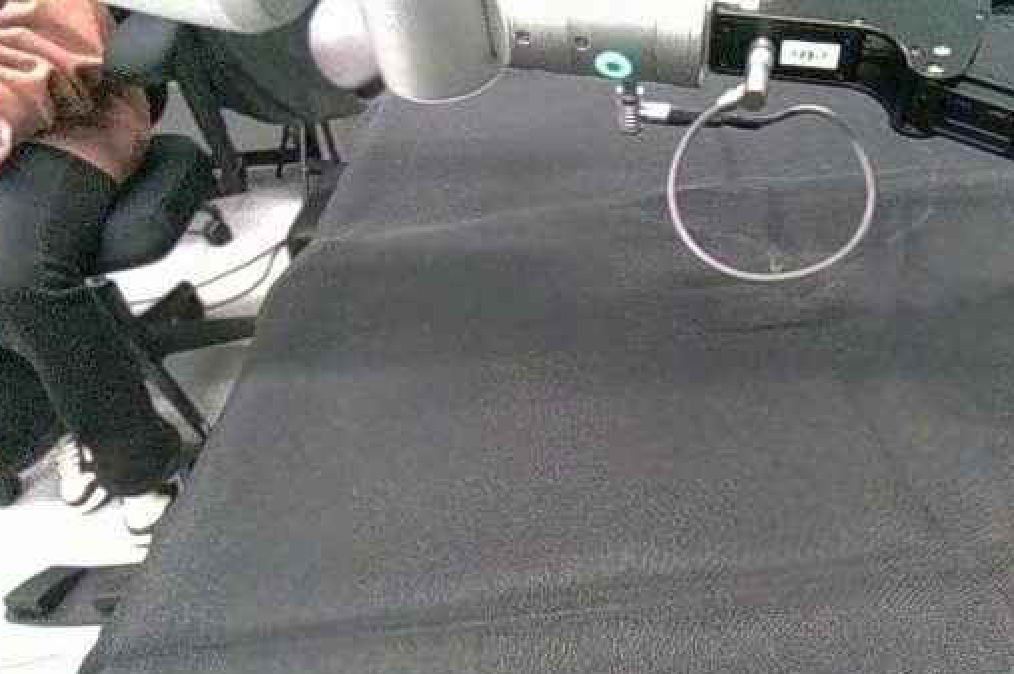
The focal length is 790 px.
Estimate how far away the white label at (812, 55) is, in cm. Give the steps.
True size ≈ 2.2 cm
Edge pixels: (779, 53), (839, 57)
Size in pixels = √((839 - 779)² + (57 - 53)²) = 60 px
Depth = focal length · true size / size in pixels = 790 · 2.2 / 60 = 29.0 cm
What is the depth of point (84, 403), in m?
1.15
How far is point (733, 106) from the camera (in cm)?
28.5
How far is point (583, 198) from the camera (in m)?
0.45
